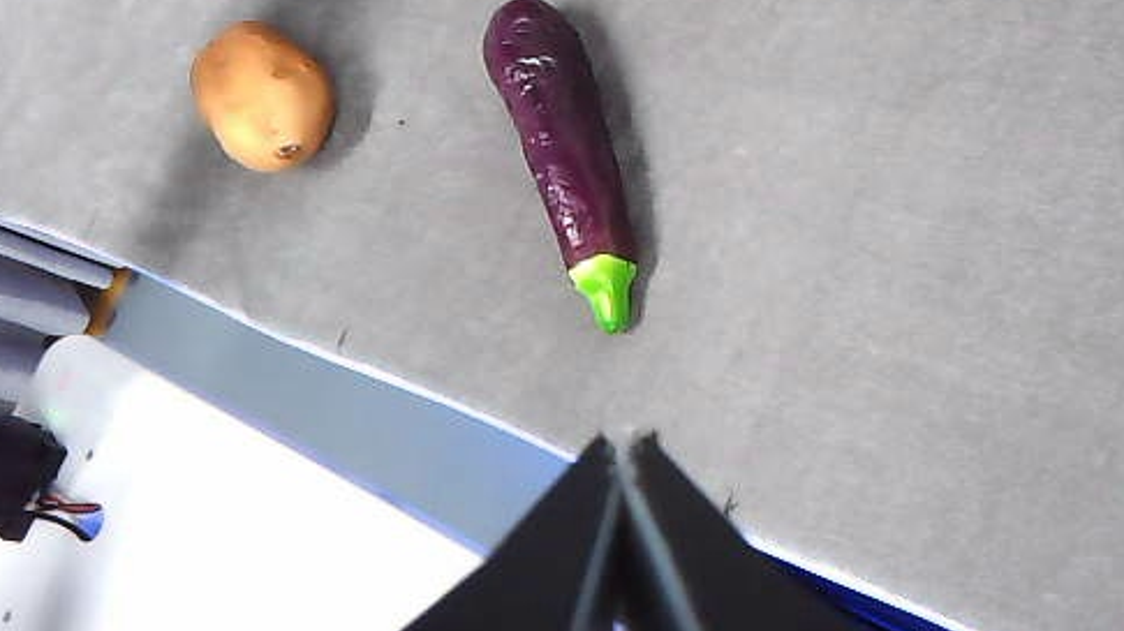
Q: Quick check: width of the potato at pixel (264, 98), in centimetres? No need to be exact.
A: 6
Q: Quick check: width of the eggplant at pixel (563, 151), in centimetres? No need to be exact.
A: 4
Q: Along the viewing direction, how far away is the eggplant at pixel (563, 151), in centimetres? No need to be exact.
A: 45
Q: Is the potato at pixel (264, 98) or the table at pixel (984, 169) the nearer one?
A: table
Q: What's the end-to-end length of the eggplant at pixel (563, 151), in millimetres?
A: 151
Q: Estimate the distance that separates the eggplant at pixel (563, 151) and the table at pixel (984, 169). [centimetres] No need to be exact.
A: 17
